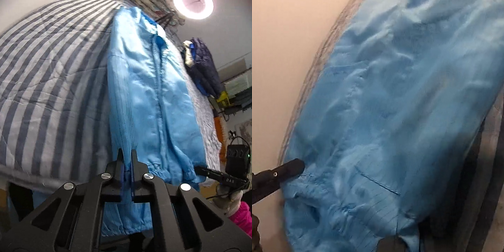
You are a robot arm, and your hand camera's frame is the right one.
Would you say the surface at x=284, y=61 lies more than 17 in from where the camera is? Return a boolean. true
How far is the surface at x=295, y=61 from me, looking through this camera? About 58.0 cm from the camera.
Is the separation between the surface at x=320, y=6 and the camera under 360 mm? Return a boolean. false
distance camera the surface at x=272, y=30 About 52.7 cm.
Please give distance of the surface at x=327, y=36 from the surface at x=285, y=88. 20.6 cm
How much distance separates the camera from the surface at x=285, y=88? About 56.9 cm.
